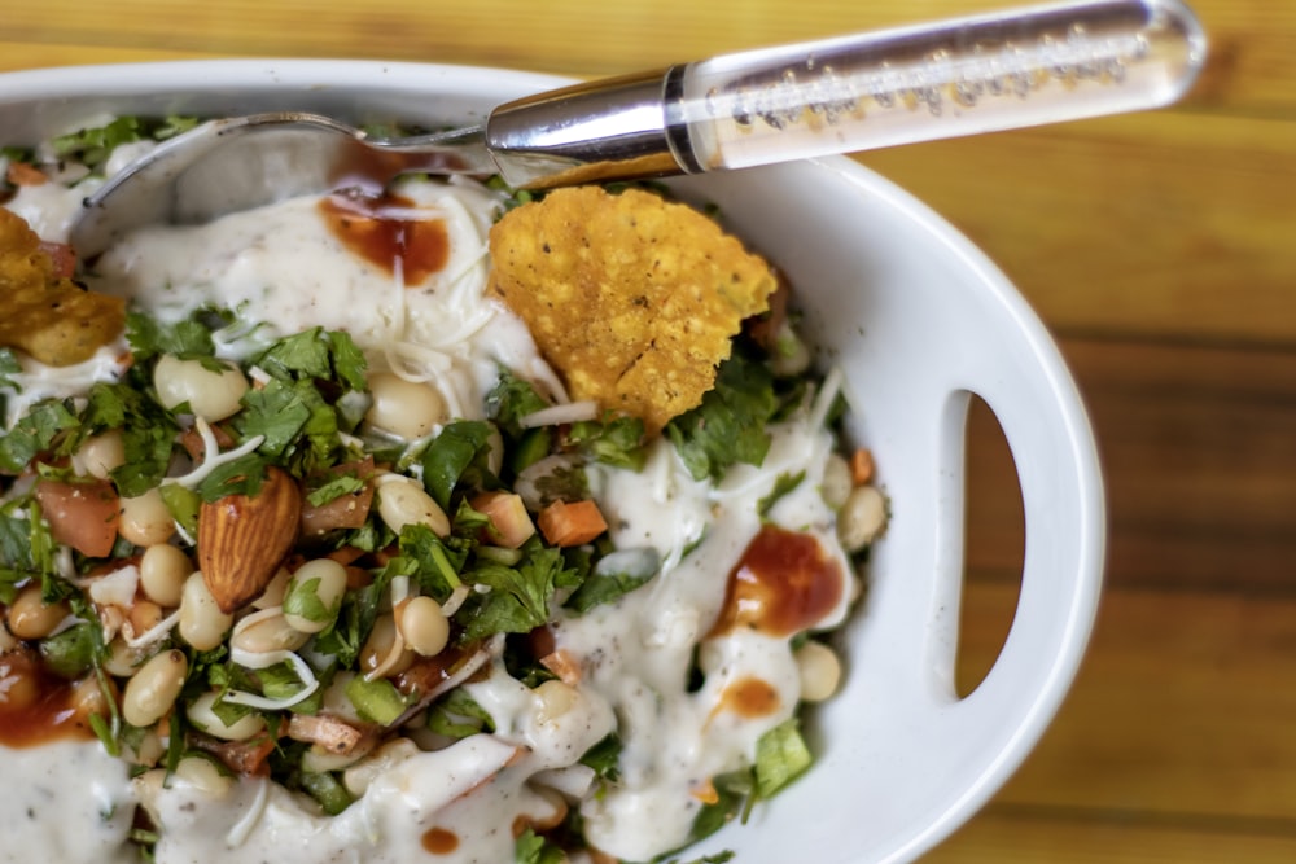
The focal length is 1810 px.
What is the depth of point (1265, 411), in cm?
35.7
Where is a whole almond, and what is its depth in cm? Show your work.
Position in the image: (248, 539)
Opposite edges: (214, 596), (287, 474)
Apparent size = √((287 - 214)² + (596 - 474)²) = 142 px
Real size ≈ 2.3 cm
Depth = focal length × real size / apparent size = 1810 × 2.3 / 142 = 29.3 cm
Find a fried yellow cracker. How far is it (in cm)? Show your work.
Position in the image: (627, 295)
Opposite edges: (493, 231), (729, 342)
Apparent size = √((729 - 493)² + (342 - 231)²) = 261 px
Real size ≈ 4.2 cm
Depth = focal length × real size / apparent size = 1810 × 4.2 / 261 = 29.1 cm
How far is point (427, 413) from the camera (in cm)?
30.0
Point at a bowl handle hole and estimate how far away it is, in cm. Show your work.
Position in the image: (988, 549)
Opposite edges: (975, 689), (983, 399)
Apparent size = √((983 - 975)² + (689 - 399)²) = 290 px
Real size ≈ 5.7 cm
Depth = focal length × real size / apparent size = 1810 × 5.7 / 290 = 35.6 cm
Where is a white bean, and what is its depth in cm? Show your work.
Position in the image: (200, 386)
Opposite edges: (153, 375), (241, 398)
Apparent size = √((241 - 153)² + (398 - 375)²) = 91 px
Real size ≈ 1.5 cm
Depth = focal length × real size / apparent size = 1810 × 1.5 / 91 = 29.8 cm
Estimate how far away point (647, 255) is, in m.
0.287
